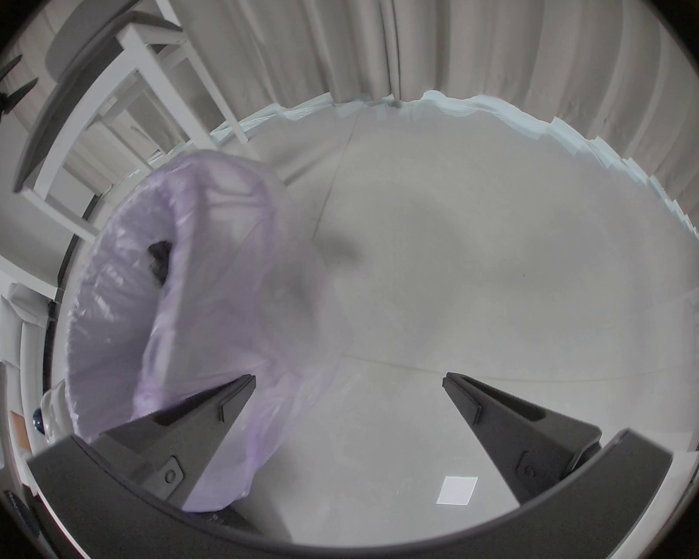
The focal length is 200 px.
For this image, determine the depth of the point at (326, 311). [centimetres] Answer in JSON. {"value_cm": 29.4}
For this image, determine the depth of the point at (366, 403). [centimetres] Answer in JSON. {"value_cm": 23.6}
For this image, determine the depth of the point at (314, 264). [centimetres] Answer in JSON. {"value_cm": 32.5}
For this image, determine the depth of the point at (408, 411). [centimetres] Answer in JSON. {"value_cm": 22.2}
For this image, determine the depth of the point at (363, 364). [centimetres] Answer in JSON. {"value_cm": 25.7}
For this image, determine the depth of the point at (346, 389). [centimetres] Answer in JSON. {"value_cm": 24.8}
